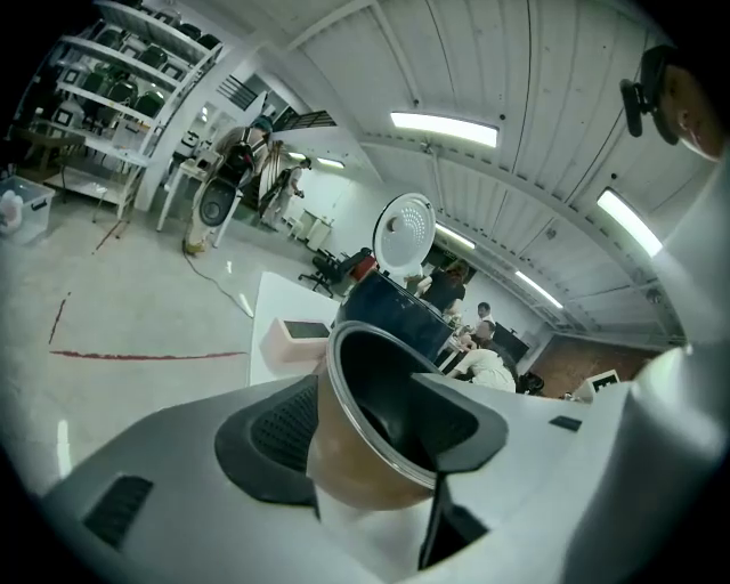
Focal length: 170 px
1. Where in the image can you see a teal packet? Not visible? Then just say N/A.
N/A
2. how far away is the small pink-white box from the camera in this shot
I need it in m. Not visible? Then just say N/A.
0.30m
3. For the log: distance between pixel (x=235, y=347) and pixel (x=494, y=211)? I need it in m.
3.83m
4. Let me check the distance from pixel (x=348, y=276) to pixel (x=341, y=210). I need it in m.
1.93m
